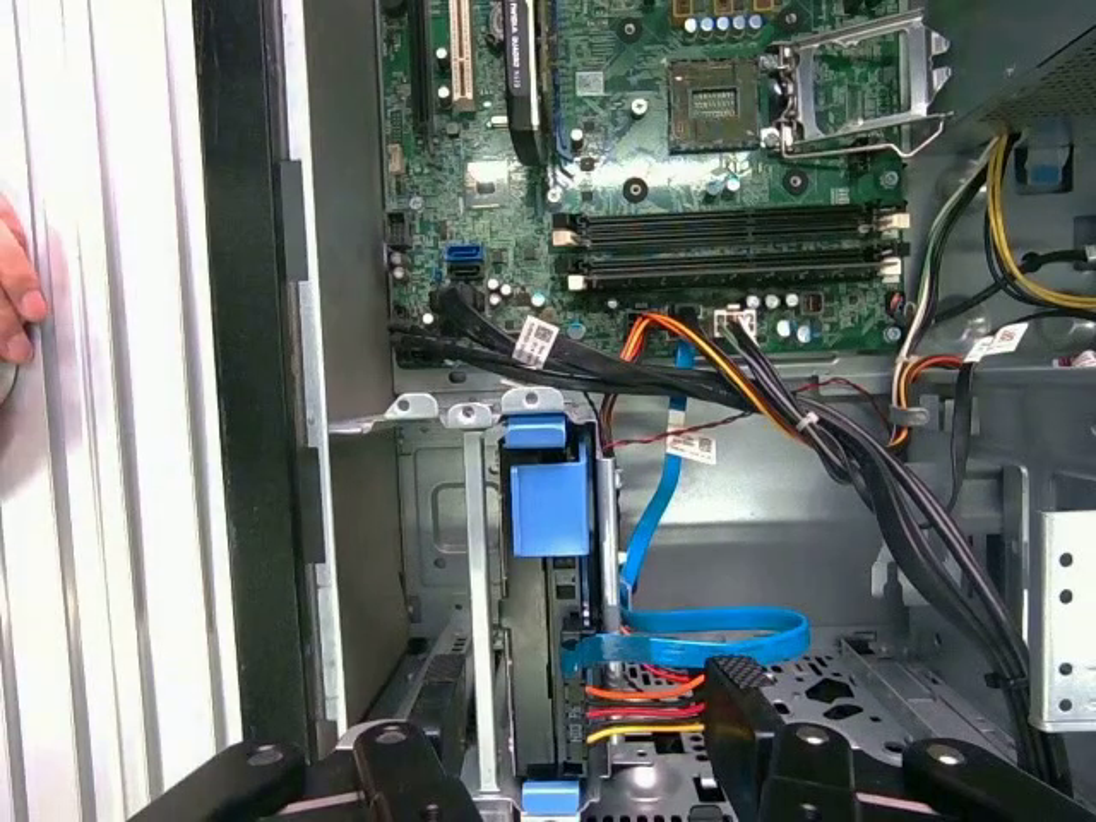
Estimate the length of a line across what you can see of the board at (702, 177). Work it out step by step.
Actual size ≈ 24.4 cm
Edges: (386, 177), (903, 177)
Size in pixels = 903 − 386 = 517 px
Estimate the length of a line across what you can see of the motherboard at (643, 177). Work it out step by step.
Actual size ≈ 24.4 cm
Edges: (386, 177), (903, 177)
Size in pixels = 903 − 386 = 517 px
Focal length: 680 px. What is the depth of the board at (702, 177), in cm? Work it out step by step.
Distance from the camera = focal length × actual size / size in pixels = 680 × 24.4 / 517 = 32.1 cm
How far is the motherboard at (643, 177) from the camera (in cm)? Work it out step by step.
Distance from the camera = focal length × actual size / size in pixels = 680 × 24.4 / 517 = 32.1 cm
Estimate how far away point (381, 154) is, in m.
0.325
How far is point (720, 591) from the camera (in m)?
0.350
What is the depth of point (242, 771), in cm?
9.8
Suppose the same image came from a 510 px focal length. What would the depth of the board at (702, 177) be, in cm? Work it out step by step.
Distance from the camera = focal length × actual size / size in pixels = 510 × 24.4 / 517 = 24.1 cm
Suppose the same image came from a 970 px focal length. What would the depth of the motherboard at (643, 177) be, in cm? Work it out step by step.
Distance from the camera = focal length × actual size / size in pixels = 970 × 24.4 / 517 = 45.8 cm
